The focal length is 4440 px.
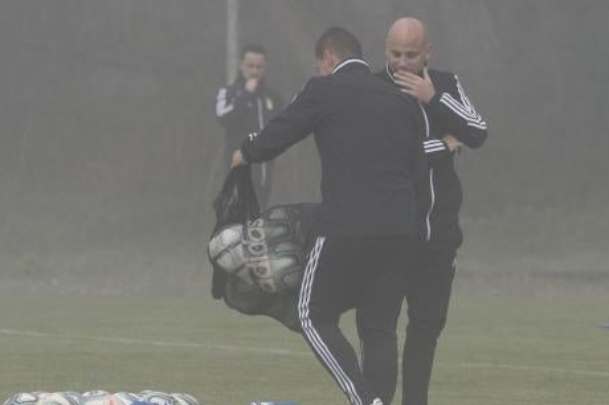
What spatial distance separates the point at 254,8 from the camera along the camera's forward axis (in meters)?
66.7

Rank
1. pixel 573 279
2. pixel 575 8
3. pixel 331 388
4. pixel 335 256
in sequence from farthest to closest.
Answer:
1. pixel 575 8
2. pixel 573 279
3. pixel 331 388
4. pixel 335 256

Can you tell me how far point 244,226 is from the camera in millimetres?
19909

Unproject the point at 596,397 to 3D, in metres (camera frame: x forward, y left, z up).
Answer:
(25.10, -1.65, -1.11)

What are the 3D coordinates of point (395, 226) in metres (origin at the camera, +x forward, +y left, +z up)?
(19.28, -0.39, -0.11)

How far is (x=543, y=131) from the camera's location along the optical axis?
6679 cm

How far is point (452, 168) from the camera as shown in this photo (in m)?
20.4

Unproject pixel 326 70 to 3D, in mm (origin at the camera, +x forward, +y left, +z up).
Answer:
(20092, -99, 597)

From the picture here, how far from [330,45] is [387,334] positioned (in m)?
1.32

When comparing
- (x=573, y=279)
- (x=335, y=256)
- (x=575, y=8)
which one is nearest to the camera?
(x=335, y=256)

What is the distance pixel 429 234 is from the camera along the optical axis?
1995 centimetres

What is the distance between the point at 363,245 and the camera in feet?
63.4

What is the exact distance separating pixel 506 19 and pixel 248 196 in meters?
46.1

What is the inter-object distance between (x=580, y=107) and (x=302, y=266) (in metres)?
46.7

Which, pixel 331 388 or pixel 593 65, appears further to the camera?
pixel 593 65

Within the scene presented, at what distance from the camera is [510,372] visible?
93.7ft

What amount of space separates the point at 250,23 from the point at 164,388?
135 feet

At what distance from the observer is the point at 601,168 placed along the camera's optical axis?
66348 millimetres

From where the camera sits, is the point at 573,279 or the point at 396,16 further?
the point at 396,16

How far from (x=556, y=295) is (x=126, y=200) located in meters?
20.7

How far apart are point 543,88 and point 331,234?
155 ft

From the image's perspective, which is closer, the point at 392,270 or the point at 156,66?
the point at 392,270

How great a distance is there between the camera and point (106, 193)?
226 ft
